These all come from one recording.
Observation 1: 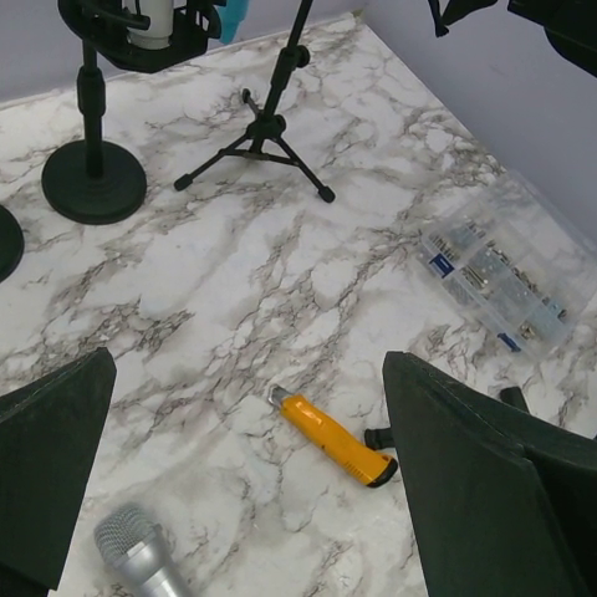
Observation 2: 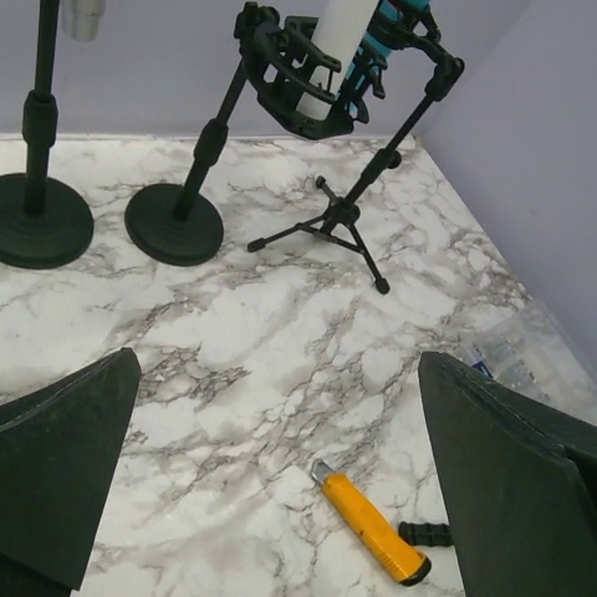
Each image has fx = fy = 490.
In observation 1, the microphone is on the left.
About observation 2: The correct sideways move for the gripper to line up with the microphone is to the left.
